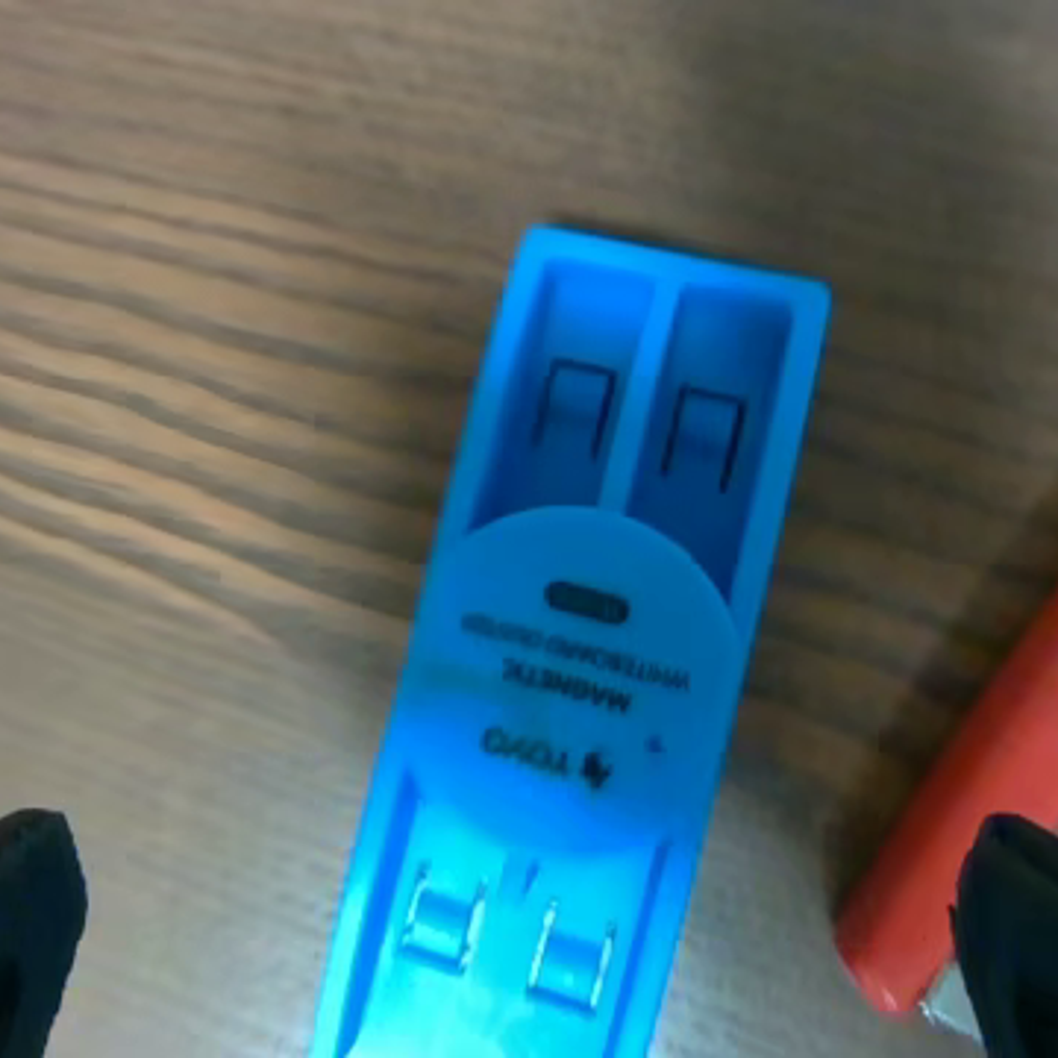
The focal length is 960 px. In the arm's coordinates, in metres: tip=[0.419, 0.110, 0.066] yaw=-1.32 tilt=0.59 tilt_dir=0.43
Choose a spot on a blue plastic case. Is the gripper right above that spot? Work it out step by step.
Blue plastic case: at (571, 686)
Where the gripper would land: (543, 797)
Error right in the image ≈ 0.004 m
Error up in the image ≈ 0.016 m
Image right, in the arm's axes = (cos(yaw), sin(yaw)) = (cos(-1.32), sin(-1.32)) = (0.248, -0.969)
Image up, in the arm's axes = (-sin(yaw), cos(yaw)) = (0.969, 0.248)
Move = error right × image right + error up × image up = 0.004 × (0.248, -0.969) + 0.016 × (0.969, 0.248) = (0.016, 0.000) m
New position = tip + move = (0.419, 0.110) + (0.016, 0.000) = (0.435, 0.110) m
Length of the move = √(0.016² + 0.000²) = 0.016 m
Lined up (within 0.02 m)? 0.016 < 0.02, so yes
